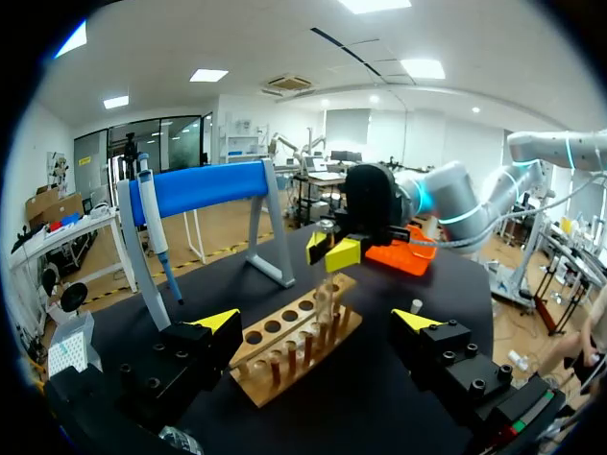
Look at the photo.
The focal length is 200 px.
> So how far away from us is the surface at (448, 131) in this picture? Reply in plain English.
Measured from the camera, the surface at (448, 131) is 3.56 m away.
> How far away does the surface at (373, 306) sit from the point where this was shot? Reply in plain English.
The camera is separated from the surface at (373, 306) by 0.38 m.
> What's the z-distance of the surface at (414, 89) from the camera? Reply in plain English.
The distance from the camera to the surface at (414, 89) is 2.70 m.
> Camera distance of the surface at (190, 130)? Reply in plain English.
The camera's distance to the surface at (190, 130) comes out to 4.64 m.
